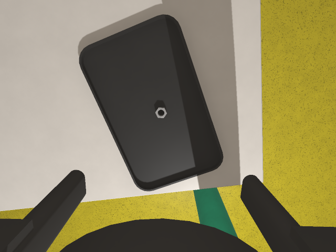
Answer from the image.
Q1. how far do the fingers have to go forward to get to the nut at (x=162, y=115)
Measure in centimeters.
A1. 24.7 cm.

